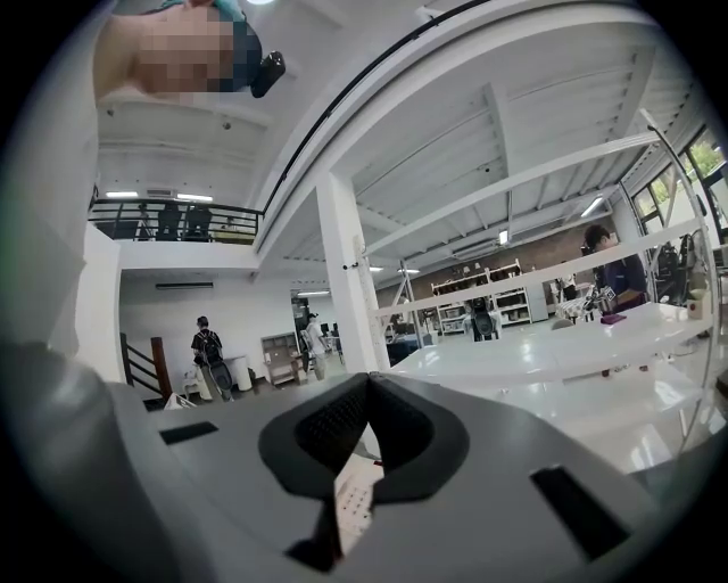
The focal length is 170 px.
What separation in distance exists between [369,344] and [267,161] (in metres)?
4.574

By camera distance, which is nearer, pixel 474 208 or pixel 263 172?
pixel 474 208

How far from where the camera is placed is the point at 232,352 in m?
3.208

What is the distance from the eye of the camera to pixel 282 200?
1801 millimetres

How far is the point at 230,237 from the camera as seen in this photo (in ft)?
9.316

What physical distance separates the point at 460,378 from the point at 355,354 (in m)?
0.658

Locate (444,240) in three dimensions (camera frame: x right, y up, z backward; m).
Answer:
(0.615, 0.393, -1.282)

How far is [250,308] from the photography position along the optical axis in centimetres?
373.2

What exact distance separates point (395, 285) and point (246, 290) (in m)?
3.962

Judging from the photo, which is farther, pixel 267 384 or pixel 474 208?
pixel 267 384

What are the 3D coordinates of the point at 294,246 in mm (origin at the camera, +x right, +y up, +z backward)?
(-1309, 778, -2897)

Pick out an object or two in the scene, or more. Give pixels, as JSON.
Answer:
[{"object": "keypad", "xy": [352, 501]}]

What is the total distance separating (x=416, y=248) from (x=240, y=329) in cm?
416.7

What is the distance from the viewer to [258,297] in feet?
12.845

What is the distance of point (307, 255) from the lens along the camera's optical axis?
357.9 cm

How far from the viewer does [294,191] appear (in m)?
1.690

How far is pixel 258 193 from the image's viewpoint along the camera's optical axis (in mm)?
3833

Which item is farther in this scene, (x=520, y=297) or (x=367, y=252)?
(x=520, y=297)
